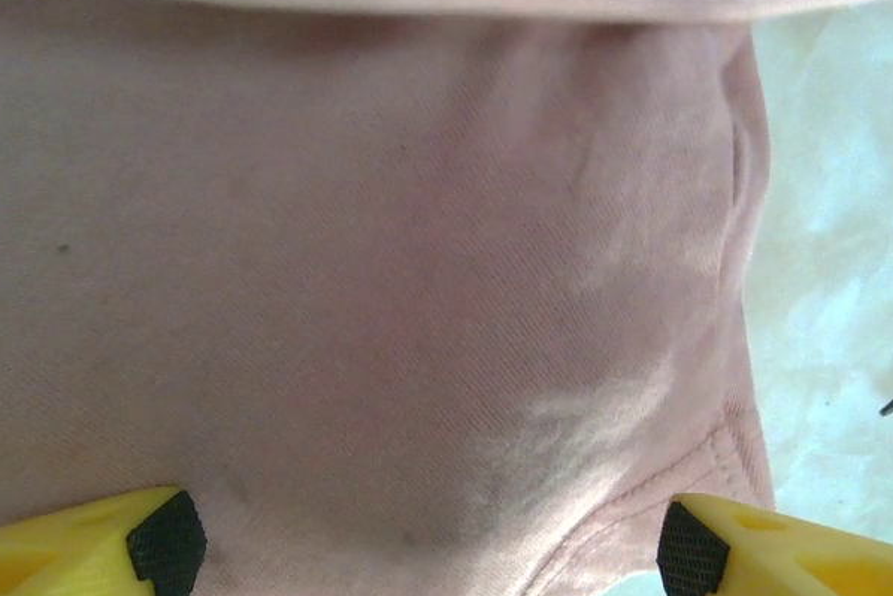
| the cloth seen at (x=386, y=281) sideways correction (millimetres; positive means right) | -7 |
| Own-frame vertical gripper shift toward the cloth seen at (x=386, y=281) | up |
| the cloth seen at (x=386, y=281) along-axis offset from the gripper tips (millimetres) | 20 |
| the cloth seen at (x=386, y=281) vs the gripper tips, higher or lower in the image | higher |
